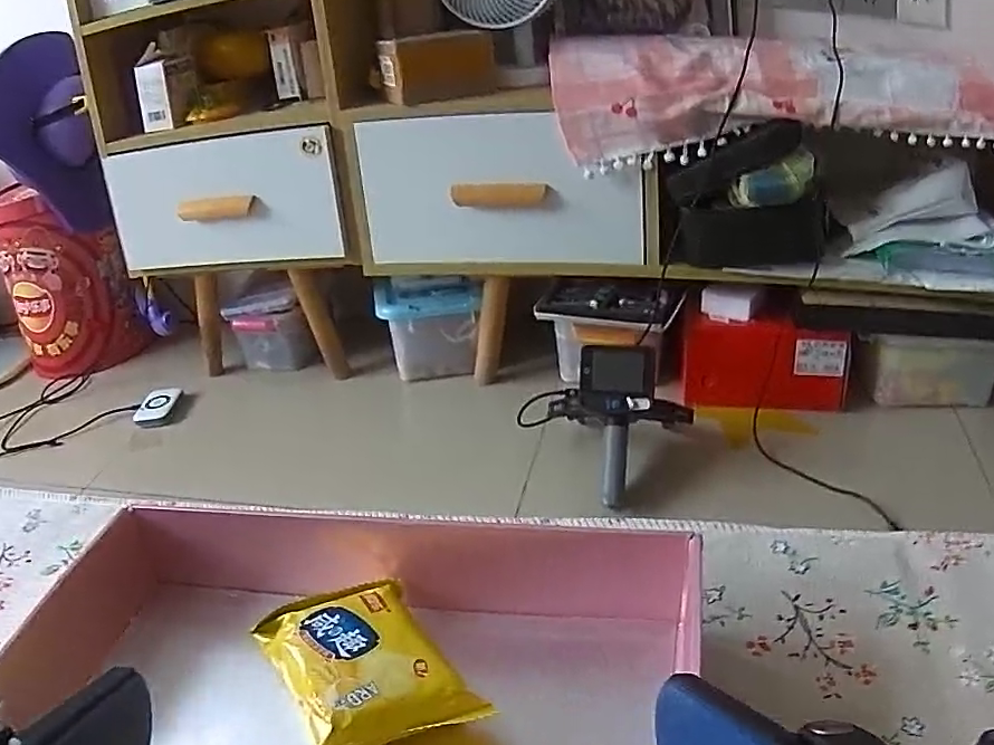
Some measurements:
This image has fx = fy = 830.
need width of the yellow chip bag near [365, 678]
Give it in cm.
roughly 5.3 centimetres
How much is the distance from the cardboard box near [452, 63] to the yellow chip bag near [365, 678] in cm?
roughly 89.6 centimetres
